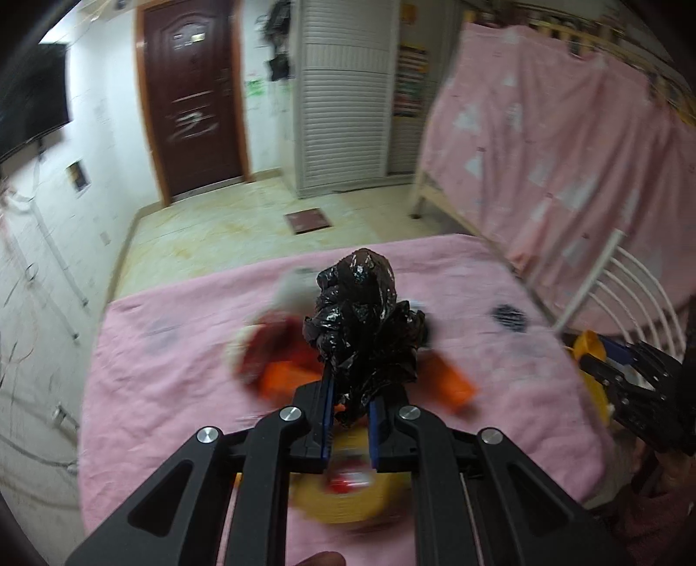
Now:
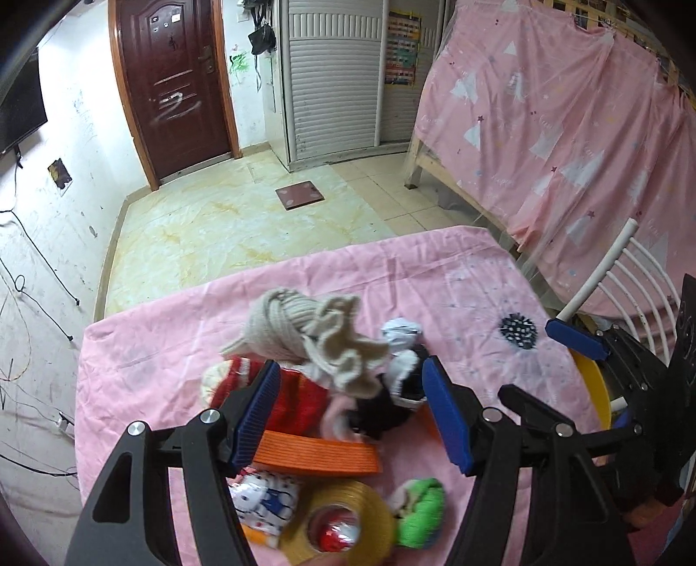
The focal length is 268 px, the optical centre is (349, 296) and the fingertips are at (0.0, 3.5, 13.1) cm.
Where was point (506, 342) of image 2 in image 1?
[500, 326]
